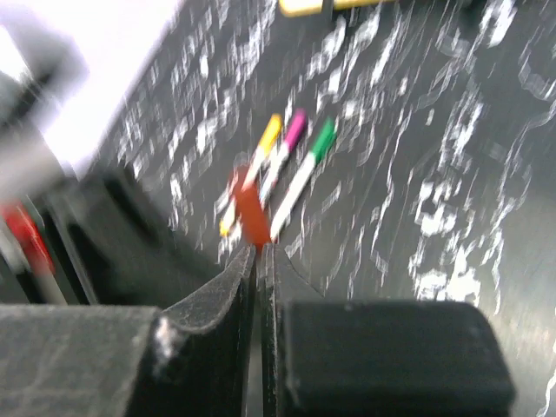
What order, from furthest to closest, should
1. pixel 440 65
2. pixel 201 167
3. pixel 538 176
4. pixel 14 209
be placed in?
pixel 201 167 > pixel 440 65 > pixel 538 176 > pixel 14 209

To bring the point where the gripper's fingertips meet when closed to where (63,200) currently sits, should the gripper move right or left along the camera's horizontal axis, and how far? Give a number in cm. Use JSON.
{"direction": "left", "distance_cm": 6.8}

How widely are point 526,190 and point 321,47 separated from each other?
0.930ft

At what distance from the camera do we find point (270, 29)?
48.5cm

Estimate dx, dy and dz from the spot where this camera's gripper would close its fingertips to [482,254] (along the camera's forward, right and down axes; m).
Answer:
(0.099, 0.158, 0.014)

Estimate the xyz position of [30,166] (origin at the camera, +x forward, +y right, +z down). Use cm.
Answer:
(11.3, -8.3, -1.5)

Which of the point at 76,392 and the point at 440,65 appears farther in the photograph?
the point at 440,65

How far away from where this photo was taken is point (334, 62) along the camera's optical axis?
39.7cm

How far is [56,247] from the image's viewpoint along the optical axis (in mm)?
112

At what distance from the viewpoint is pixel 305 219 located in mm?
335

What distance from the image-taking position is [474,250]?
25.2cm

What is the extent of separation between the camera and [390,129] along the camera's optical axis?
1.071 ft

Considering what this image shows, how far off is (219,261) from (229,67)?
0.295 m

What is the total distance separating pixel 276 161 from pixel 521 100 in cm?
22.6

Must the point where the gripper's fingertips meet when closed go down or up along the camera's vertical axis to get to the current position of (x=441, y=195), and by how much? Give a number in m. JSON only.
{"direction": "up", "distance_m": 0.030}

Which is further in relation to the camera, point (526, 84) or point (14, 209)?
point (526, 84)

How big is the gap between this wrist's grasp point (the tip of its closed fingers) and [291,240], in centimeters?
18.6

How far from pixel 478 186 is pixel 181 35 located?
0.565 meters

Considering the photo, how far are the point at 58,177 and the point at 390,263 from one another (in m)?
0.238

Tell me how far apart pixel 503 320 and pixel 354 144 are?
0.195 metres

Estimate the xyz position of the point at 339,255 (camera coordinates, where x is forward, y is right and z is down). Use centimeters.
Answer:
(30.4, 5.4, 3.9)

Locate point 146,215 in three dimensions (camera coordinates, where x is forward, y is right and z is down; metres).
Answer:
(0.157, -0.061, 0.002)

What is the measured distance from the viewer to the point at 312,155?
349 millimetres

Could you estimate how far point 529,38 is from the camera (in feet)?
0.958

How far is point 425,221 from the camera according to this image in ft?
0.910

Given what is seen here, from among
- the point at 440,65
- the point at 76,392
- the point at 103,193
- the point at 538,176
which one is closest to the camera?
the point at 76,392

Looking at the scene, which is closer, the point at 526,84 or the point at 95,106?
the point at 526,84
